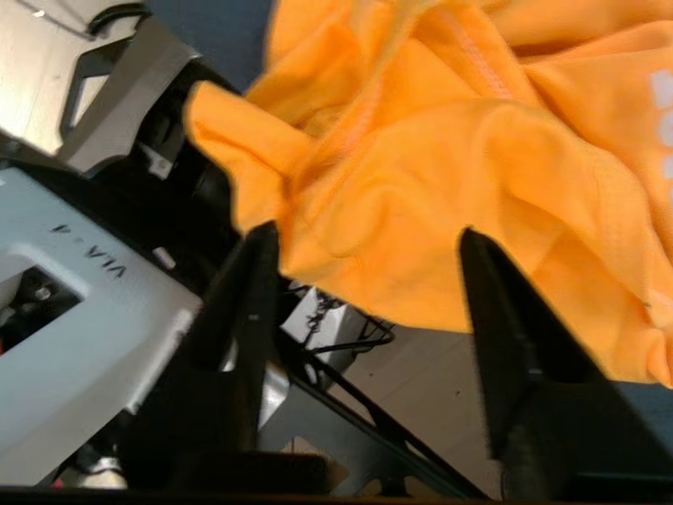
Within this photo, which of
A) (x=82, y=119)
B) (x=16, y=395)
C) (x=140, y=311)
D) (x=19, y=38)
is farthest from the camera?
(x=19, y=38)

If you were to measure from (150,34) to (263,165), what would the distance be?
531 millimetres

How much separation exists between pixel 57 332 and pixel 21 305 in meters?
0.182

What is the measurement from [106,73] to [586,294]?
2.329 ft

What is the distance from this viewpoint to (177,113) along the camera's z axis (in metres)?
0.646

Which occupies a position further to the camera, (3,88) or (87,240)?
(3,88)

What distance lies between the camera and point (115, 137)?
666 mm

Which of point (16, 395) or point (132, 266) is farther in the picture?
point (132, 266)

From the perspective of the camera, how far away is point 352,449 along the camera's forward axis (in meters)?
0.354

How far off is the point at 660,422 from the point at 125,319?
0.334 metres

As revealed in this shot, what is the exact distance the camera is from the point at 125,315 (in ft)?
1.004

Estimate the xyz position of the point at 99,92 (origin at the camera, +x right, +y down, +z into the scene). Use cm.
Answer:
(-34.8, -23.4, 65.6)

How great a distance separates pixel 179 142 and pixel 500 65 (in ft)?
1.989

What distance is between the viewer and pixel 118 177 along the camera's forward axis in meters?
0.440

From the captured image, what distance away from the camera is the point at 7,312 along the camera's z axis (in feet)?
1.341

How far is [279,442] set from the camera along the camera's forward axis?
0.364 meters

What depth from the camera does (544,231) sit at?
16.8cm

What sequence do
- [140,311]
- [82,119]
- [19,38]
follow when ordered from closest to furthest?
[140,311] < [82,119] < [19,38]

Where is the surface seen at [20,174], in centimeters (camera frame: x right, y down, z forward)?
(-24.6, -6.0, 34.7)

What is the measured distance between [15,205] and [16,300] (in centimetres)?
12.8

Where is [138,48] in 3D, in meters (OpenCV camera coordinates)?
(-0.266, -0.274, 0.603)

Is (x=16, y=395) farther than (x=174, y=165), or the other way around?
(x=174, y=165)

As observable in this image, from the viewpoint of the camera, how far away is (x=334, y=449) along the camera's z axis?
0.356 m
